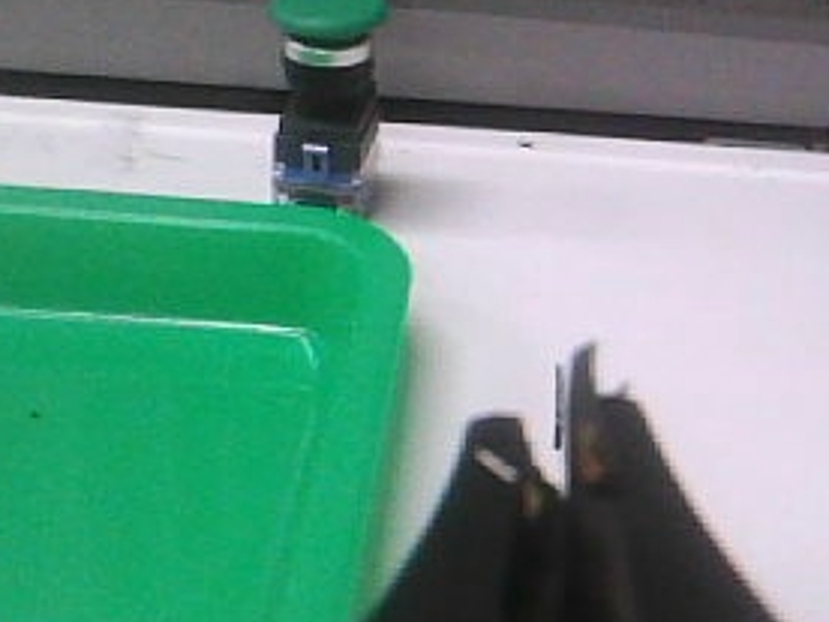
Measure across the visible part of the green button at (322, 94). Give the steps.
Physical span ≈ 2.9 cm
Endpoints: (286, 94), (376, 94)
Span in the image = 376 − 286 = 90 px
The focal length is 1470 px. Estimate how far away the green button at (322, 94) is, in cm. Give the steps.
Depth = focal length × physical span ÷ span in the image = 1470 × 2.9 ÷ 90 = 47.4 cm
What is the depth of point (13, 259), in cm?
42.7
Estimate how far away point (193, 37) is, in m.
0.554
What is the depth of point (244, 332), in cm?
42.7
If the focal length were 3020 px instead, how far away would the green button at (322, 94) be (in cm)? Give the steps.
Depth = focal length × physical span ÷ span in the image = 3020 × 2.9 ÷ 90 = 97.3 cm
